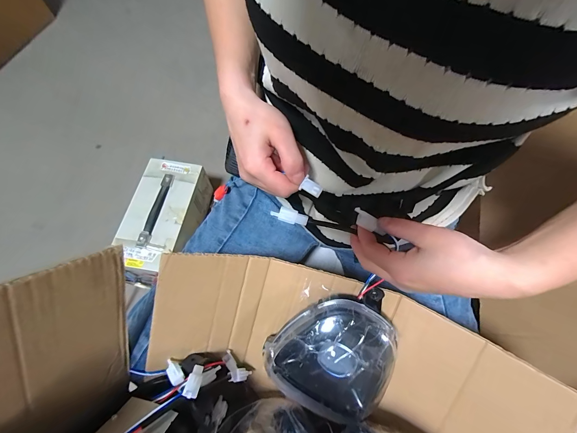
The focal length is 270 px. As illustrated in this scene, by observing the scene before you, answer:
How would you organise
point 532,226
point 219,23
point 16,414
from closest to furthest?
point 16,414 < point 219,23 < point 532,226

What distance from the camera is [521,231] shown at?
43.8 cm

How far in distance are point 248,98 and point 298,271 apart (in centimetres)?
18.7

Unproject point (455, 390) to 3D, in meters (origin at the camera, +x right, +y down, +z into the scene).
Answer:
(0.169, 0.177, 0.278)

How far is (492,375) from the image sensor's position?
25.8cm

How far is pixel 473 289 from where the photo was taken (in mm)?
204

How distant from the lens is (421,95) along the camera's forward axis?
0.489 ft

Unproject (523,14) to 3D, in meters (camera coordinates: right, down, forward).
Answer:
(0.099, -0.085, 0.116)

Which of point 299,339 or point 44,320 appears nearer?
point 44,320

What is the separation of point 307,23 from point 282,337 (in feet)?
0.914

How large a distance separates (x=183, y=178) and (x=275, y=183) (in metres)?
0.554

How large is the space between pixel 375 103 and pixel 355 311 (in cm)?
20.0

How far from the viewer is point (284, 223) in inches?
15.90

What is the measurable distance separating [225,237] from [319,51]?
0.835 feet

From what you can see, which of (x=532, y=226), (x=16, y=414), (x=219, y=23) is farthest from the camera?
(x=532, y=226)

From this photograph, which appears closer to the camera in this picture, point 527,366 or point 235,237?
point 527,366

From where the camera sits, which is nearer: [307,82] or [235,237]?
[307,82]

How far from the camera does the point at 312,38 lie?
162mm

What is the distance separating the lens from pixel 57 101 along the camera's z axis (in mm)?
1105

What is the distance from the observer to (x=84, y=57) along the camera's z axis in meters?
1.198

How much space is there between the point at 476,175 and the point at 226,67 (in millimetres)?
264

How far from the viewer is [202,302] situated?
29.8cm

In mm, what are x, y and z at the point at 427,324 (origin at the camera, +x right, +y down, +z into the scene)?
(149, 116, 293)
